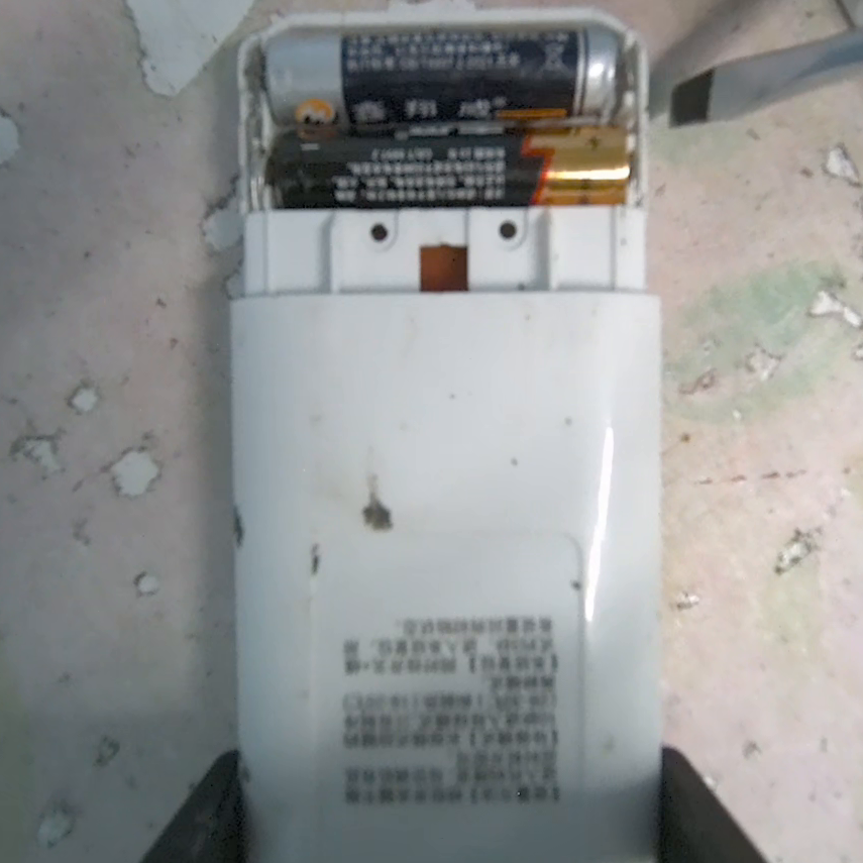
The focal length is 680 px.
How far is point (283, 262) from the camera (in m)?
0.084
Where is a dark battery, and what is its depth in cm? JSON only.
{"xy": [421, 165], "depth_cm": 8.5}
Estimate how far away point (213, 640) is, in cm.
9.8
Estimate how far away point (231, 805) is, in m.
0.083
